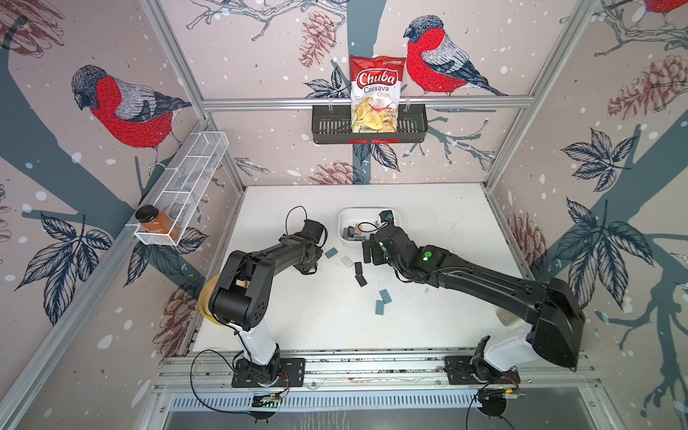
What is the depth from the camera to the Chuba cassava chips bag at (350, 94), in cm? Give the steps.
Actual size ≈ 24.5 cm
Edges: (349, 55), (352, 132)
Size in pixels = √((352 - 349)² + (132 - 55)²) = 77 px
Focal length ≈ 260 px
Distance from the camera = focal length · actual size / size in pixels = 260 · 24.5 / 77 = 82.7 cm
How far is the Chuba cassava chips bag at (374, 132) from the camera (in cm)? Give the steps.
Actual size ≈ 14.8 cm
Edges: (352, 132), (395, 132)
Size in pixels = 395 - 352 = 43 px
Distance from the camera = focal length · actual size / size in pixels = 260 · 14.8 / 43 = 89.5 cm
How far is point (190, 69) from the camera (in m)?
0.861
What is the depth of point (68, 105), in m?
0.548
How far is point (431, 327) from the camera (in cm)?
83.6
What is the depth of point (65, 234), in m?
0.519
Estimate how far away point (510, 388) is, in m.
0.711
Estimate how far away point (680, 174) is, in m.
0.545
